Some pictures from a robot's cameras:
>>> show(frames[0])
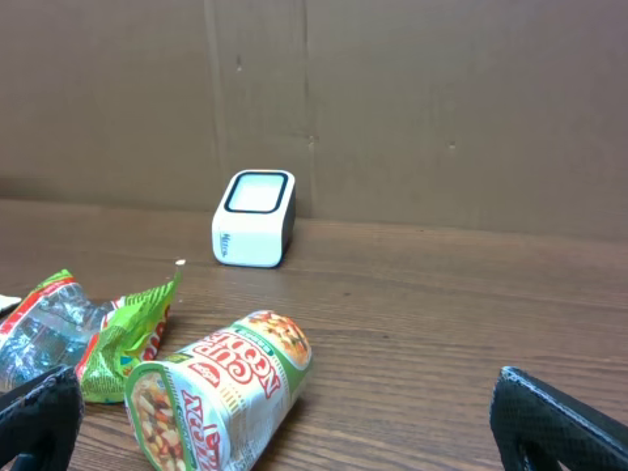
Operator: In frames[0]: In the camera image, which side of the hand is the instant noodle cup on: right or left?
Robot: left
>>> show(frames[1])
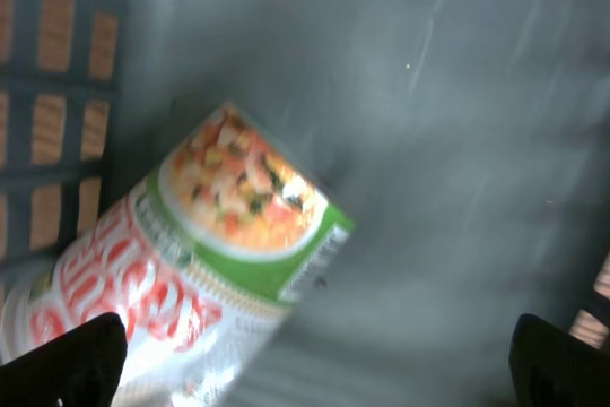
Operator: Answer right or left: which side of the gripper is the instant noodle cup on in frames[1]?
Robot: left
